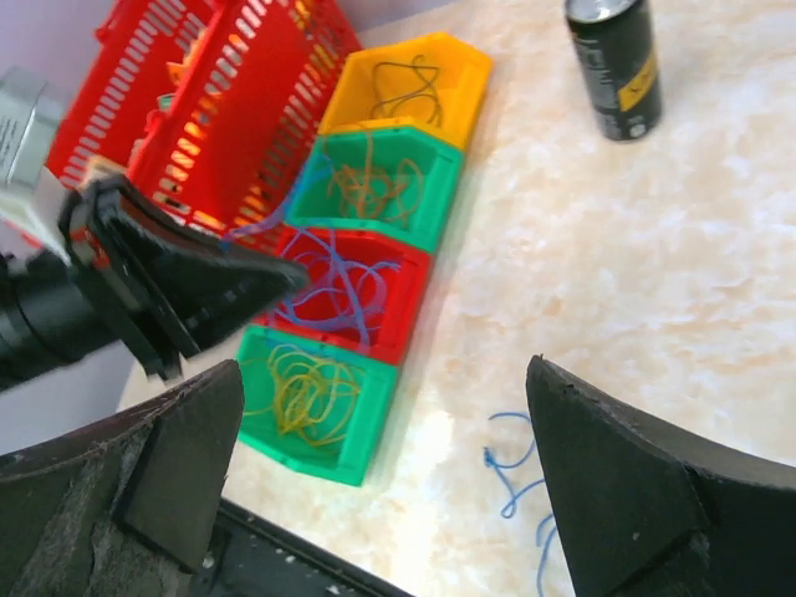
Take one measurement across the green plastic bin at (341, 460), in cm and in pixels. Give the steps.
Real span ≈ 12.0 cm
Edge pixels: (288, 467), (324, 343)
Span in the image = √((324 − 288)² + (467 − 343)²) = 129 px
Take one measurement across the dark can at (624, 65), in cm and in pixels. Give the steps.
Real span ≈ 5.7 cm
Edge pixels: (582, 72), (656, 61)
Span in the image = √((656 − 582)² + (72 − 61)²) = 75 px
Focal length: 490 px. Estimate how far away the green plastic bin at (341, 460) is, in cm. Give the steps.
Distance from the camera = focal length × real span / span in the image = 490 × 12.0 / 129 = 45.6 cm
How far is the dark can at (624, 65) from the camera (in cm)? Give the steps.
Distance from the camera = focal length × real span / span in the image = 490 × 5.7 / 75 = 37.2 cm
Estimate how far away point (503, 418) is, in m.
0.438
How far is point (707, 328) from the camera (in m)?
0.373
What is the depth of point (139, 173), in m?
0.463
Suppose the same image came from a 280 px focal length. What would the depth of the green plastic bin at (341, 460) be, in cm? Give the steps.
Distance from the camera = focal length × real span / span in the image = 280 × 12.0 / 129 = 26.0 cm
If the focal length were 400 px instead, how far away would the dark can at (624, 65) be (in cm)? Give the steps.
Distance from the camera = focal length × real span / span in the image = 400 × 5.7 / 75 = 30.4 cm
